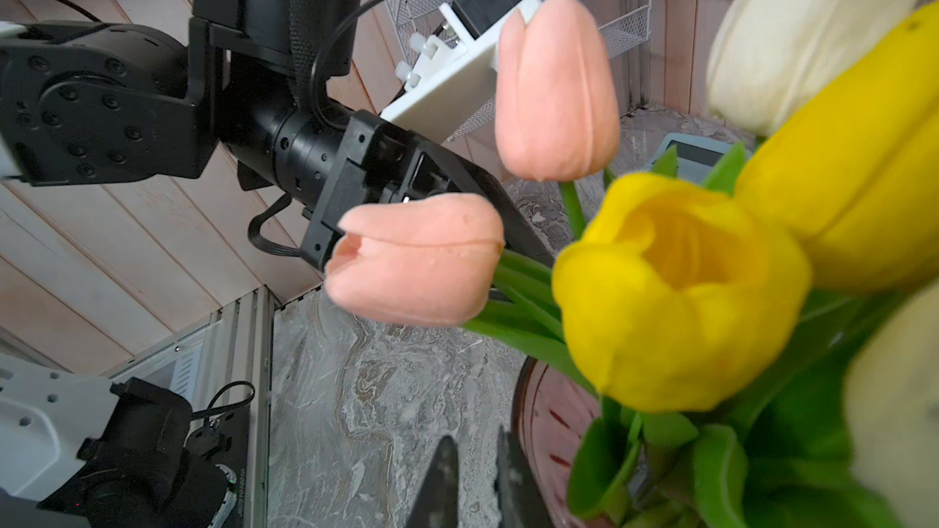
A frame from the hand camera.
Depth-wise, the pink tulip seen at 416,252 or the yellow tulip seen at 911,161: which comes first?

The yellow tulip is closest.

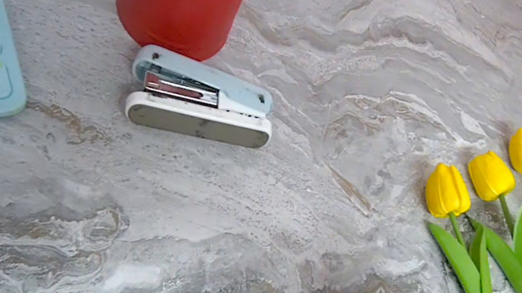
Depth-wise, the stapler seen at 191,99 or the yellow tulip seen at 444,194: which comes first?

The stapler is closest.

